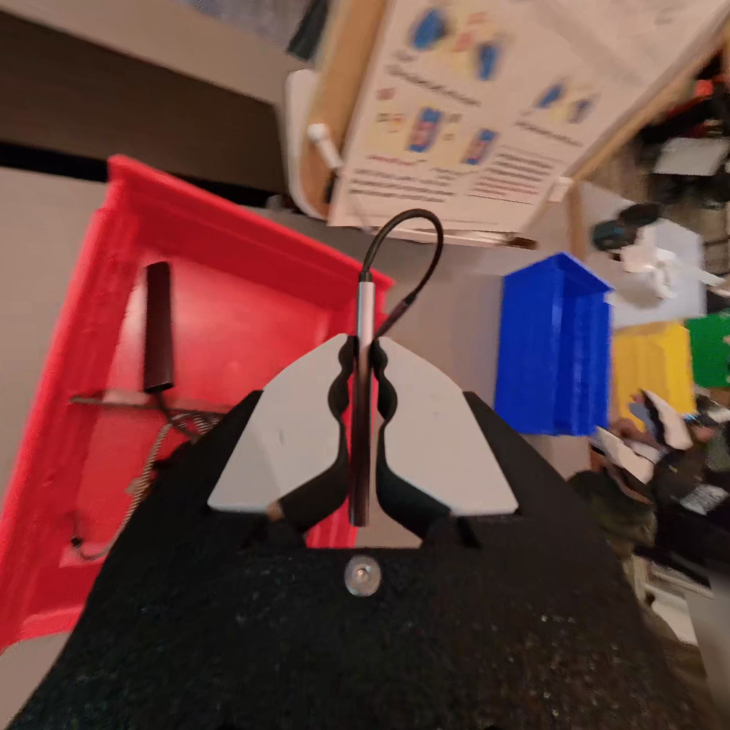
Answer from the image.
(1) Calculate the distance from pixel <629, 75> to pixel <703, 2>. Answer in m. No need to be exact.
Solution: 0.05 m
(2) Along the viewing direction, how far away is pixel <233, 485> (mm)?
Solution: 67 mm
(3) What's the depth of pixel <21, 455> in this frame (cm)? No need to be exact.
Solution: 16 cm
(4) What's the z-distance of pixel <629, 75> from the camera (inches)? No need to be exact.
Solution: 10 in
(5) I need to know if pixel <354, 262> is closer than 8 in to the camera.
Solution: no
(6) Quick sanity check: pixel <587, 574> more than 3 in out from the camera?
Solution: no
